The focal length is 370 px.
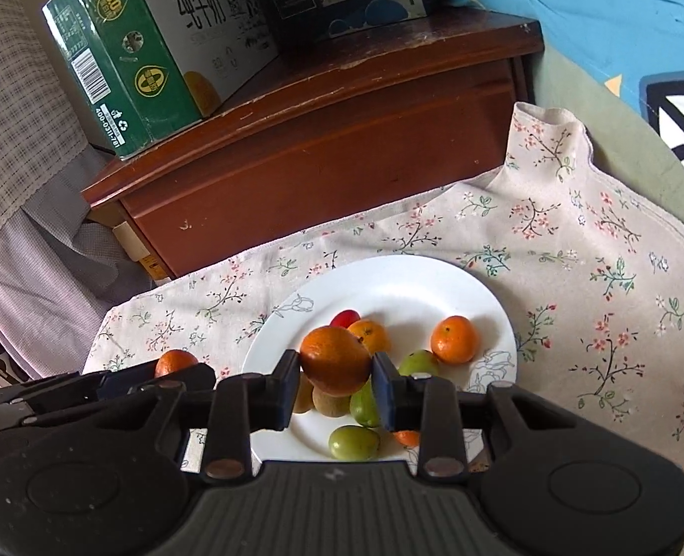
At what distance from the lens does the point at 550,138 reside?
25.3 cm

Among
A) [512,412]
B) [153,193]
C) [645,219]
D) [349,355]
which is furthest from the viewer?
[153,193]

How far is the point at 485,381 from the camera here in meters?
0.216

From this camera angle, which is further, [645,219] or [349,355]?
[645,219]

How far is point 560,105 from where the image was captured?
257 mm

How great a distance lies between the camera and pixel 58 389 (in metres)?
0.154

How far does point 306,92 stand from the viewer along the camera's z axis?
279mm

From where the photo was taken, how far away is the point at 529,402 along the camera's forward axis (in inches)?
3.04

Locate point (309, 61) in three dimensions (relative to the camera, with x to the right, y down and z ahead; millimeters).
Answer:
(-33, -227, 341)

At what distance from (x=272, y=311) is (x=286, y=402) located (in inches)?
9.55

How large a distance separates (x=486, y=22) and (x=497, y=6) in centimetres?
5.9

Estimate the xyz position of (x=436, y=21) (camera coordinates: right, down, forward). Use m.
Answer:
(0.106, -0.283, 0.330)

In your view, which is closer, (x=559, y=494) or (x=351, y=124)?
(x=559, y=494)

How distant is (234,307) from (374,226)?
6.49 inches

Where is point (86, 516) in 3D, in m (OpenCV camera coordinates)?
(-0.038, 0.036, 0.037)

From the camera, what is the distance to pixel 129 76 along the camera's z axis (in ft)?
0.835

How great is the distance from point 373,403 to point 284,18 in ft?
1.737

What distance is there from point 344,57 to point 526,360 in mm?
290

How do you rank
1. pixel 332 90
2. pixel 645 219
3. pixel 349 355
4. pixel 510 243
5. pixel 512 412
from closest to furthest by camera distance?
pixel 512 412 → pixel 349 355 → pixel 645 219 → pixel 332 90 → pixel 510 243

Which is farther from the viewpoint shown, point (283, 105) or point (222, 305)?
point (222, 305)

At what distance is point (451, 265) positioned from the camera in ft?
0.941

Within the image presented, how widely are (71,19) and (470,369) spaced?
1.449 ft

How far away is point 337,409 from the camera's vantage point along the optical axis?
229mm
